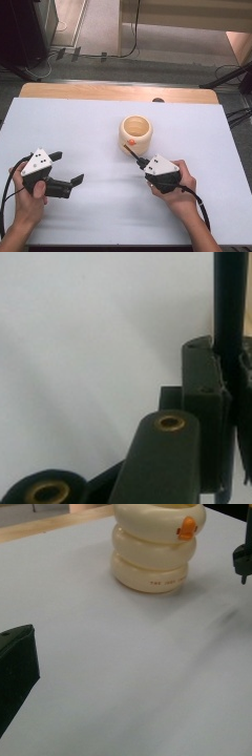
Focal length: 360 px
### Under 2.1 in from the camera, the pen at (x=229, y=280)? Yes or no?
No.

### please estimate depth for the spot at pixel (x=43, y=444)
I'd say 5.8 in.

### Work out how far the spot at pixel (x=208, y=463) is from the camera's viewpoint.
Around 2.7 in.

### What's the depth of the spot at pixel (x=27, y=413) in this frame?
6.0 in from the camera.

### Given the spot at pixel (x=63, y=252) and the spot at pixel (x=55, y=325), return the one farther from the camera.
The spot at pixel (x=63, y=252), by depth.

